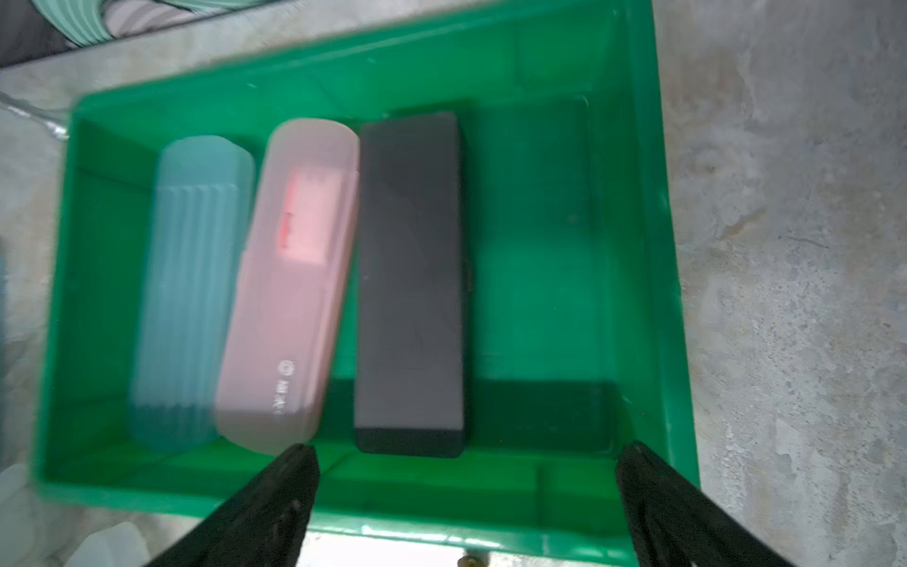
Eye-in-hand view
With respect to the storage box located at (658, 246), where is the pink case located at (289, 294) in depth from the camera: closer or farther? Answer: farther
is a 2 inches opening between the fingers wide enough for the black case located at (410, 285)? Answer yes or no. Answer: no
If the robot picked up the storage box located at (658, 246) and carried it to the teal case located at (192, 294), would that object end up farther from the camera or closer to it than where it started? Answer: farther
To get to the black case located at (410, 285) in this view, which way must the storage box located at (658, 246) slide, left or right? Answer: left
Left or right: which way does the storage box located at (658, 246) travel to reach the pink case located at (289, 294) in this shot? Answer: left
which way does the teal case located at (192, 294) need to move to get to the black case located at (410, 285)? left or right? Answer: right
